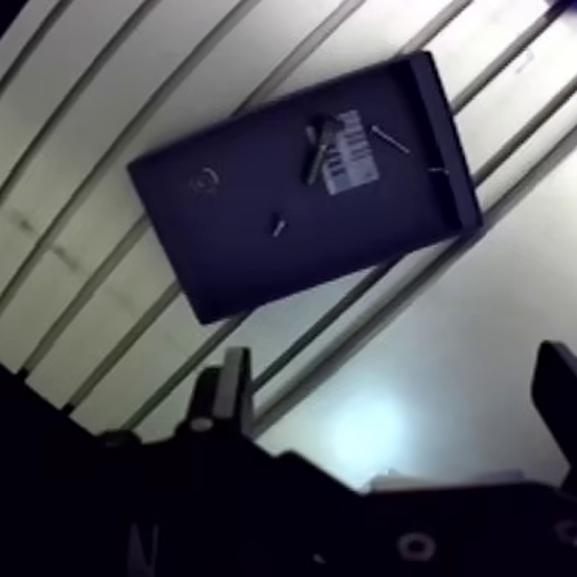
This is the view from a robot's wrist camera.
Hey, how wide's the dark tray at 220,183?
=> Around 12.7 cm.
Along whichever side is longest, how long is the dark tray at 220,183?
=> Around 20.8 cm.
